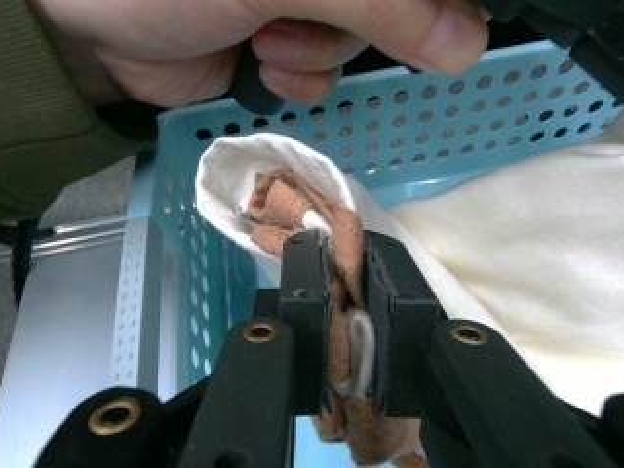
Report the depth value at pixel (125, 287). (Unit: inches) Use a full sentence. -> The camera sees pixel (125, 287) at a depth of 6 in.
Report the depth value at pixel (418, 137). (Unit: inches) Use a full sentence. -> The camera sees pixel (418, 137) at a depth of 10 in.
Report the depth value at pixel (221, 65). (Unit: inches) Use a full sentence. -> The camera sees pixel (221, 65) at a depth of 6 in.
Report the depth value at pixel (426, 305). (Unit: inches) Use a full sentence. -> The camera sees pixel (426, 305) at a depth of 3 in.
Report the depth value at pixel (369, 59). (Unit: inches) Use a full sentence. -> The camera sees pixel (369, 59) at a depth of 9 in.
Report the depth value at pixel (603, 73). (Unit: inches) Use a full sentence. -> The camera sees pixel (603, 73) at a depth of 4 in.
